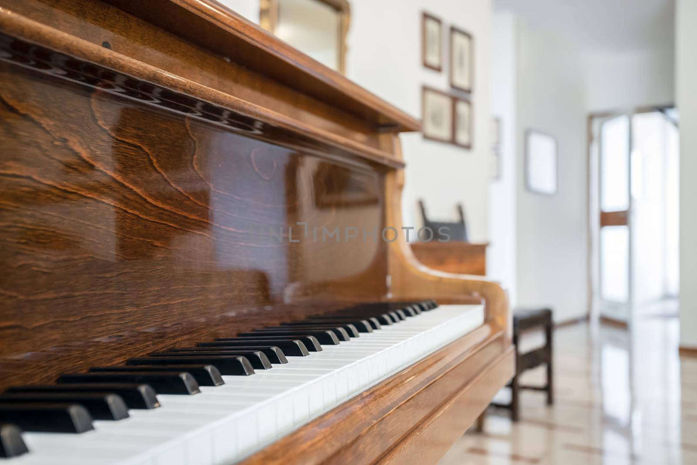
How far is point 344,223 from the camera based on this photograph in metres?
1.42

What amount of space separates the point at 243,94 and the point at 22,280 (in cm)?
55

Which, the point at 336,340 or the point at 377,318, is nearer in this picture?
the point at 336,340

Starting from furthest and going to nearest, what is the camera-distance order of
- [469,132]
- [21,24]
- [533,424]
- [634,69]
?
[634,69] > [469,132] > [533,424] > [21,24]

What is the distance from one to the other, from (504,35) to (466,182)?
2.28 meters

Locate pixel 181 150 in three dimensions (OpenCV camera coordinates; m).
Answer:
(-0.25, -0.12, 0.87)

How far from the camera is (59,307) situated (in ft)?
2.16

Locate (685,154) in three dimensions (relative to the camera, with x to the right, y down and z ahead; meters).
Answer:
(2.73, -0.63, 4.77)

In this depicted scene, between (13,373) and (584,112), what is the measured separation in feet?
24.5

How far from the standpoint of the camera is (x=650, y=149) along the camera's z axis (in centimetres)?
819

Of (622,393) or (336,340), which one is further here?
(622,393)

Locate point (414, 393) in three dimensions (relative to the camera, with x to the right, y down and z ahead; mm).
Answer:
(99, 240, 876)

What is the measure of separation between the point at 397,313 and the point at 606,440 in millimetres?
1833

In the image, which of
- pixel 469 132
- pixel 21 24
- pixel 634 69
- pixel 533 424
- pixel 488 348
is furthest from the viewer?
pixel 634 69

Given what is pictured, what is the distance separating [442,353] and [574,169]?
640cm

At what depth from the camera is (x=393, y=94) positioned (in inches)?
129

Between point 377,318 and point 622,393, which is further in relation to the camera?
point 622,393

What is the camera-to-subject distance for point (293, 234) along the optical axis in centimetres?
119

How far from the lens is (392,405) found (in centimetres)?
79

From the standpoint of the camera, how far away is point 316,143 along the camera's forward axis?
1.20 m

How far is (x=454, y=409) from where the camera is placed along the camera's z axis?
108 centimetres

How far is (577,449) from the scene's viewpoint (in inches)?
96.0

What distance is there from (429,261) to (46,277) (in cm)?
231
